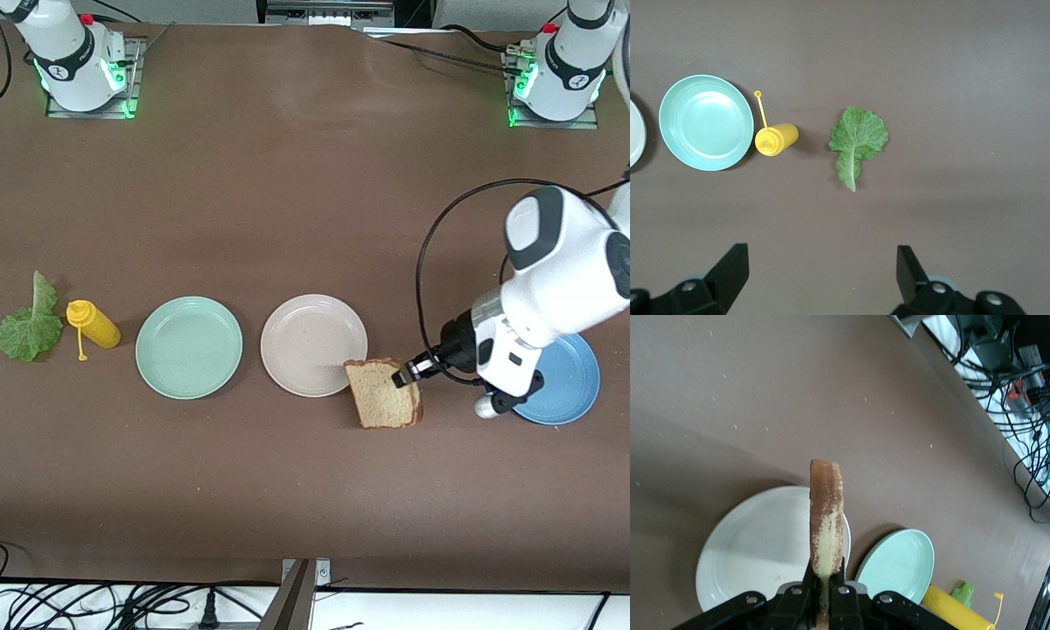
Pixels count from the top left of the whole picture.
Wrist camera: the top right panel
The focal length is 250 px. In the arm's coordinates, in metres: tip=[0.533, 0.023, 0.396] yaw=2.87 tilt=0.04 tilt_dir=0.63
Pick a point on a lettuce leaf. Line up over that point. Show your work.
Lettuce leaf: pixel (855, 141)
Spot straight below the gripper: (839, 159)
Offset right in the picture ≈ 0.034 m
Offset up in the picture ≈ 0.039 m
Picture right, in the arm's axes = (cos(yaw), sin(yaw)) = (cos(2.87), sin(2.87)) = (-0.963, 0.268)
Picture up, in the arm's axes = (-sin(yaw), cos(yaw)) = (-0.268, -0.963)
Move = offset right × picture right + offset up × picture up = 0.034 × (-0.963, 0.268) + 0.039 × (-0.268, -0.963) = (-0.043, -0.028) m
Goal = tip + move = (0.533, 0.023) + (-0.043, -0.028) = (0.490, -0.005) m
Length of the move = √((-0.043)² + (-0.028)²) = 0.051 m
Already lined up (within 0.02 m)? 0.051 ≥ 0.02, so no
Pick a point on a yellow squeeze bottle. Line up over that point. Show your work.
Yellow squeeze bottle: pixel (775, 138)
Spot straight below the gripper: (839, 159)
Offset right in the picture ≈ -0.097 m
Offset up in the picture ≈ 0.057 m
Picture right, in the arm's axes = (cos(yaw), sin(yaw)) = (cos(2.87), sin(2.87)) = (-0.963, 0.268)
Picture up, in the arm's axes = (-sin(yaw), cos(yaw)) = (-0.268, -0.963)
Move = offset right × picture right + offset up × picture up = -0.097 × (-0.963, 0.268) + 0.057 × (-0.268, -0.963) = (0.078, -0.081) m
Goal = tip + move = (0.533, 0.023) + (0.078, -0.081) = (0.611, -0.058) m
Length of the move = √(0.078² + (-0.081)²) = 0.112 m
Already lined up (within 0.02 m)? 0.112 ≥ 0.02, so no
